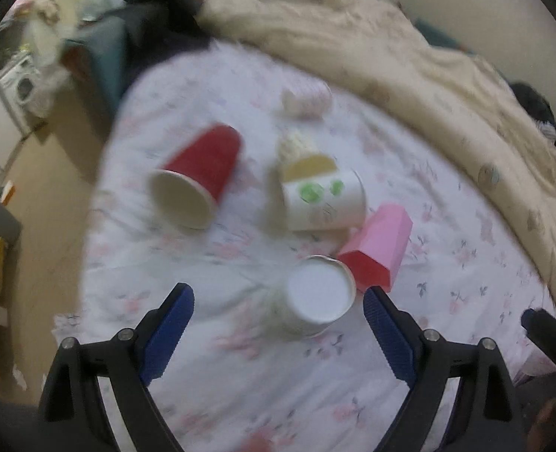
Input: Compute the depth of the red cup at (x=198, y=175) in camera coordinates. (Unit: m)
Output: 0.21 m
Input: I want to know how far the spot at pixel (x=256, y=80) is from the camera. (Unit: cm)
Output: 43 cm
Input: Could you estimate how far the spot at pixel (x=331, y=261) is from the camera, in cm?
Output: 17 cm
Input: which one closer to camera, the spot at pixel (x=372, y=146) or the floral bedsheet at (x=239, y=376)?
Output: the floral bedsheet at (x=239, y=376)
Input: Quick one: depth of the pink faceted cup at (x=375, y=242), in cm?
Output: 21 cm
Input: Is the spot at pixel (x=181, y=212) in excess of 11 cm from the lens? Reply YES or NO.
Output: YES
